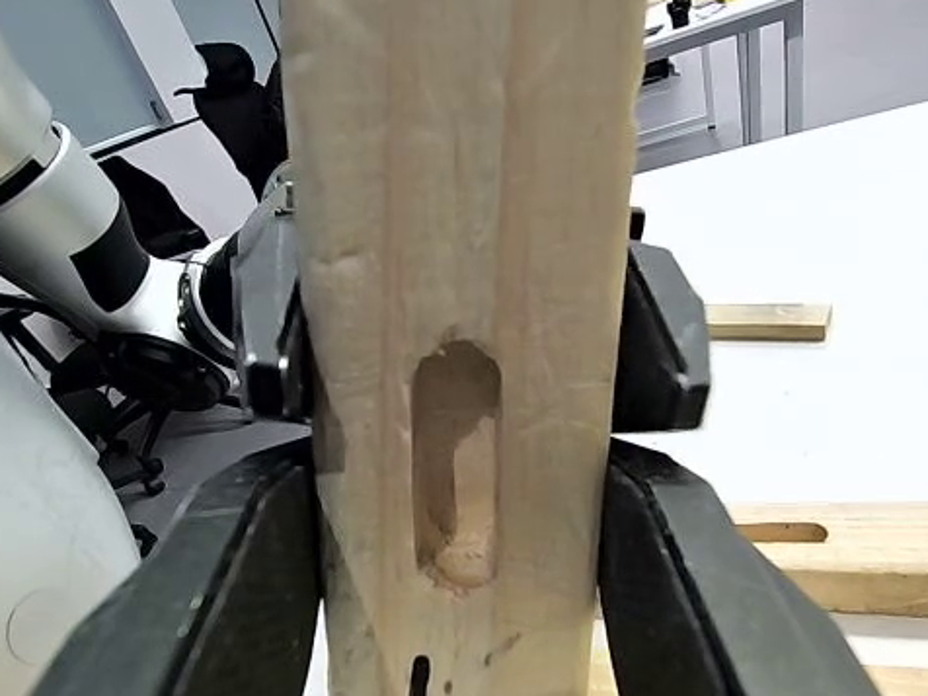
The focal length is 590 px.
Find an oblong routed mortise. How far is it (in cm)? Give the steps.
Location: (459, 455)
Opposite edges: (412, 466), (496, 466)
Apparent size = 496 - 412 = 84 px
True size ≈ 1.1 cm
Depth = focal length * true size / apparent size = 590 * 1.1 / 84 = 7.7 cm
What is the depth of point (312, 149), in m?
0.067
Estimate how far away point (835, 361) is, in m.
0.309
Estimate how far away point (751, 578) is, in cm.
6.0
